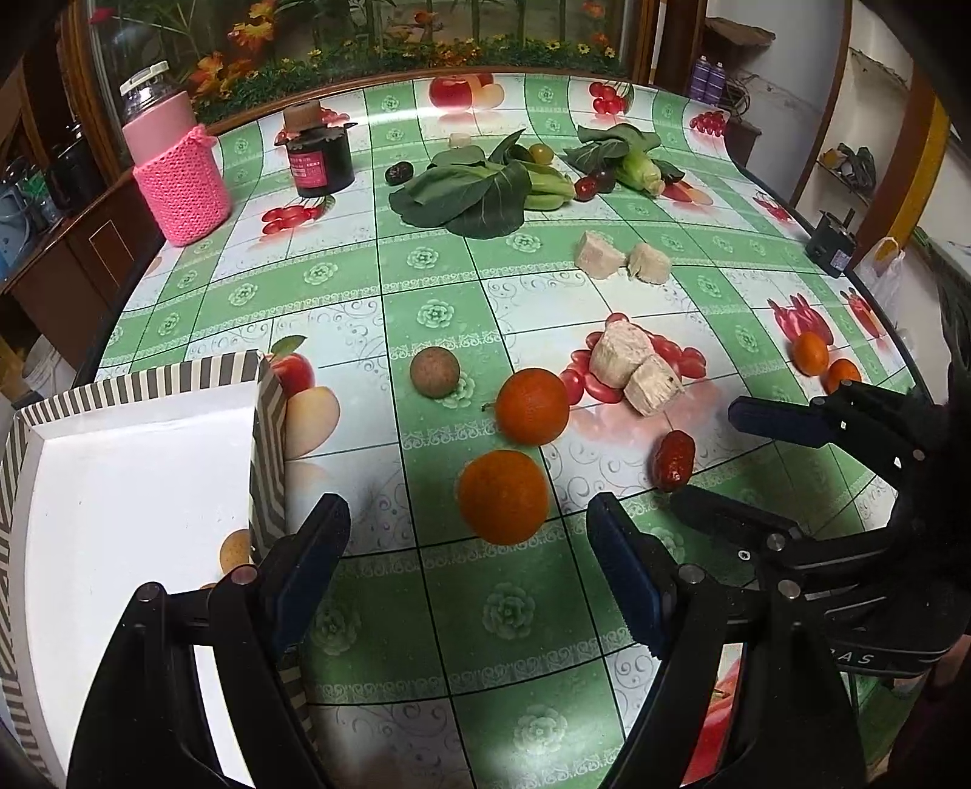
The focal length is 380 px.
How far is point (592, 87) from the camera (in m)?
0.342
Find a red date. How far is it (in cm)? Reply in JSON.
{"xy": [672, 467], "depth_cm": 13.7}
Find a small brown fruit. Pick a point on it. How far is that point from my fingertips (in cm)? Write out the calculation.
Where the fingertips would meet: pixel (467, 495), depth: about 13.1 cm
Small brown fruit: pixel (433, 371), depth: about 15.7 cm
Ahead = object depth - fingertip depth = 15.7 - 13.1 = 2.6 cm
Right of the fingertips: about -1.4 cm
Down from the fingertips: about -4.6 cm
Total distance = sqrt(ahead^2 + right^2 + down^2) = sqrt(2.6^2 + (-1.4)^2 + (-4.6)^2) = 5.5 cm
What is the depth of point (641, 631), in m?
0.067
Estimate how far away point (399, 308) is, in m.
0.202
